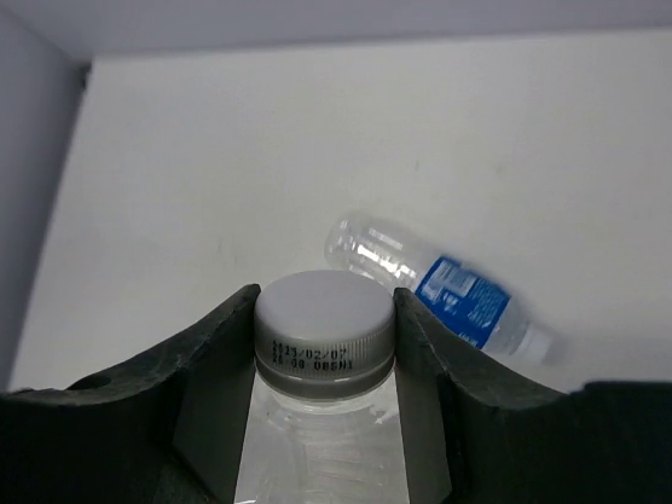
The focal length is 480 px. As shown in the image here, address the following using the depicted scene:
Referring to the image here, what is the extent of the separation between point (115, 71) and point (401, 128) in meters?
0.418

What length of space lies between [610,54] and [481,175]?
0.164 meters

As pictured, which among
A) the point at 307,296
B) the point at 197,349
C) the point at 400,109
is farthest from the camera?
the point at 400,109

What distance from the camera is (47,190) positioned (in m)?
0.696

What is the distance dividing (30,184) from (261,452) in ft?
1.652

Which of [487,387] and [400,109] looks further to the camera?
[400,109]

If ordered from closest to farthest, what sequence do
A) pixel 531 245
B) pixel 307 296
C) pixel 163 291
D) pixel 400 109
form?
pixel 307 296
pixel 531 245
pixel 400 109
pixel 163 291

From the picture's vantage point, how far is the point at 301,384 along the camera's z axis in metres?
0.114

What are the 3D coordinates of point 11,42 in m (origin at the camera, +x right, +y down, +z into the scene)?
(-0.430, -0.277, 0.620)

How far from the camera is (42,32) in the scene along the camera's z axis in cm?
64.7

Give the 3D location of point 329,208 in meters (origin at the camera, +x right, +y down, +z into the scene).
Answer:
(-0.007, -0.046, 0.500)

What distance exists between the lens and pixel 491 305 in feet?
1.231

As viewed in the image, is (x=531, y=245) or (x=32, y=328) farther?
(x=32, y=328)

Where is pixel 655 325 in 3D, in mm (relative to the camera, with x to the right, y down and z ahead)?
(265, 61, 386)

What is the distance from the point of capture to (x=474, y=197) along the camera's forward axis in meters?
0.452

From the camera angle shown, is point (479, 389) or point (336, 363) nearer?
point (479, 389)

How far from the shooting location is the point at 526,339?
0.377 metres

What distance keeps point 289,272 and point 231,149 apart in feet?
0.550

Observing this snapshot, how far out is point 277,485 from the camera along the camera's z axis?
1.536 ft

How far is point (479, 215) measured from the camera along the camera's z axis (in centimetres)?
44.8

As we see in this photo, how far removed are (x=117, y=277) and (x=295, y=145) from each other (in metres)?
0.269

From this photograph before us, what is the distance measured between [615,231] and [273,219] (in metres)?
0.332

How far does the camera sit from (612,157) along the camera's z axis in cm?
41.7
